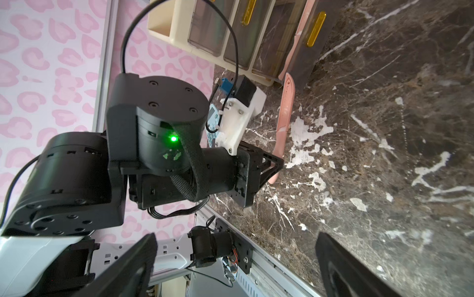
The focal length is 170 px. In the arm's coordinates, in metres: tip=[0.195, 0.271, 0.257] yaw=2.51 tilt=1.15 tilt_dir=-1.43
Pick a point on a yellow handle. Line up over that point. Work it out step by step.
Yellow handle: pixel (321, 16)
Spot straight below the gripper: (389, 216)
Gap right in the image ≈ -0.019 m
Gap up in the image ≈ 0.293 m
Image right, in the arm's axes = (cos(yaw), sin(yaw)) = (cos(2.51), sin(2.51)) = (-0.807, 0.590)
Image up, in the arm's axes = (-sin(yaw), cos(yaw)) = (-0.590, -0.807)
Move = gap right * image right + gap up * image up = -0.019 * (-0.807, 0.590) + 0.293 * (-0.590, -0.807) = (-0.158, -0.248) m
Target = tip + move = (0.195, 0.271) + (-0.158, -0.248) = (0.037, 0.023) m
Distance to move = sqrt((-0.158)^2 + (-0.248)^2) = 0.294 m
Lined up before the move (within 0.02 m)? 0.294 >= 0.02, so no
